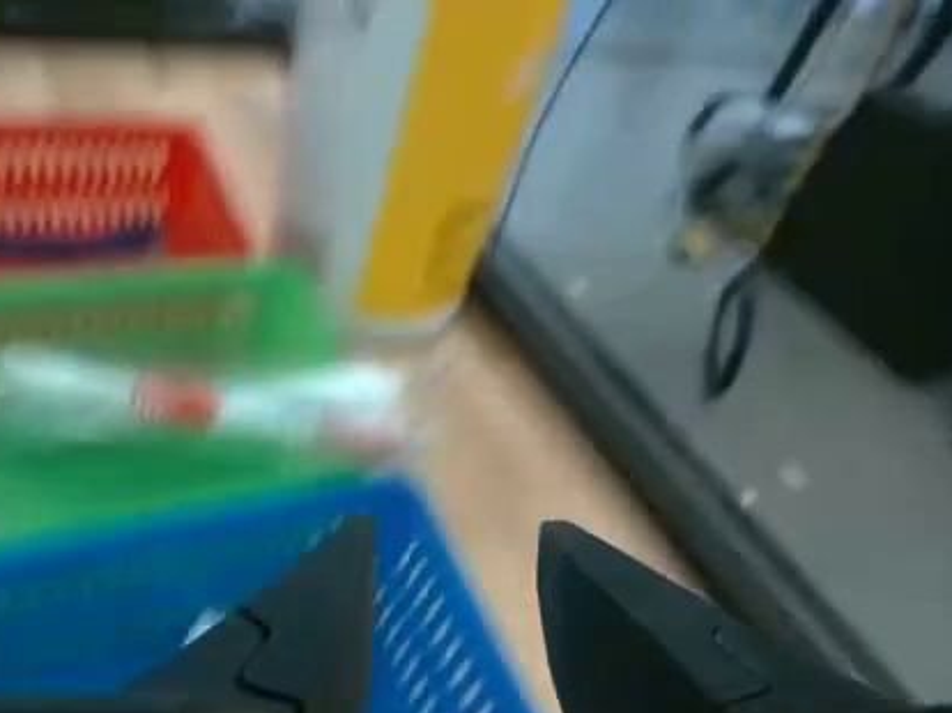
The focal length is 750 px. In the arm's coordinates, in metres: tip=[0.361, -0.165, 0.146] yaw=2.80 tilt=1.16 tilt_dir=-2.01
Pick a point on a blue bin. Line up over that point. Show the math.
Blue bin: at (54, 612)
Going straight down, the gripper lands: below the image
Offset right in the image: about -0.087 m
Offset up in the image: about 0.048 m
Image right, in the arm's axes = (cos(yaw), sin(yaw)) = (cos(2.80), sin(2.80)) = (-0.942, 0.335)
Image up, in the arm's axes = (-sin(yaw), cos(yaw)) = (-0.335, -0.942)
Move = offset right * image right + offset up * image up = -0.087 * (-0.942, 0.335) + 0.048 * (-0.335, -0.942) = (0.066, -0.074) m
Goal = tip + move = (0.361, -0.165) + (0.066, -0.074) = (0.427, -0.239) m
Length of the move = sqrt(0.066^2 + (-0.074)^2) = 0.099 m
Lined up before moving (within 0.02 m)? 0.099 >= 0.02, so no
